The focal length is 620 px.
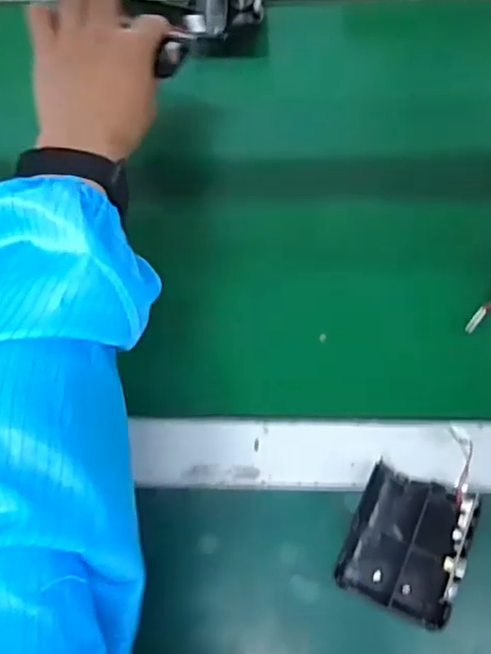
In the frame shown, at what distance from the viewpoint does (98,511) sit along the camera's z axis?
28.1 cm

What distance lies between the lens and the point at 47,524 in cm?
26.1

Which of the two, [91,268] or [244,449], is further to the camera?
[244,449]

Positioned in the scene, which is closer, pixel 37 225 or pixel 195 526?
pixel 37 225

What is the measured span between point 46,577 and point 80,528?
0.02m

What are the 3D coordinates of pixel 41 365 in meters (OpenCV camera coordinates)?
(-0.095, 0.018, 0.304)

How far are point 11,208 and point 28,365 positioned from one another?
0.09 metres

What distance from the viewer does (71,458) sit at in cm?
28.4

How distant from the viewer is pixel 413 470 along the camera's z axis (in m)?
0.39

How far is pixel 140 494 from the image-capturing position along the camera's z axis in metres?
0.41

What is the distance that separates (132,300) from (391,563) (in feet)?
0.71

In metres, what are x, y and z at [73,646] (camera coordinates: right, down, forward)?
(-0.067, 0.126, 0.253)

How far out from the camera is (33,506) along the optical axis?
0.864 ft

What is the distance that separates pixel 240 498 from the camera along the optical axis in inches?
15.97

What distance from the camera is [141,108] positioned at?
419 mm

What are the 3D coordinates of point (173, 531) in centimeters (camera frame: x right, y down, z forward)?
(-4.5, 13.2, 40.4)

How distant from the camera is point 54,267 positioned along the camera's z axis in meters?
0.33

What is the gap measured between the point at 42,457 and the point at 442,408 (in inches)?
29.18

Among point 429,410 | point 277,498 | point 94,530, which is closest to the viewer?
point 94,530

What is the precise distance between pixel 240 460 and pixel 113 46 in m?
0.28

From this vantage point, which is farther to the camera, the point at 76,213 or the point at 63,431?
the point at 76,213

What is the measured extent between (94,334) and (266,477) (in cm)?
14.9

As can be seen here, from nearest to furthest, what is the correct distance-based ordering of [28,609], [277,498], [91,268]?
1. [28,609]
2. [91,268]
3. [277,498]
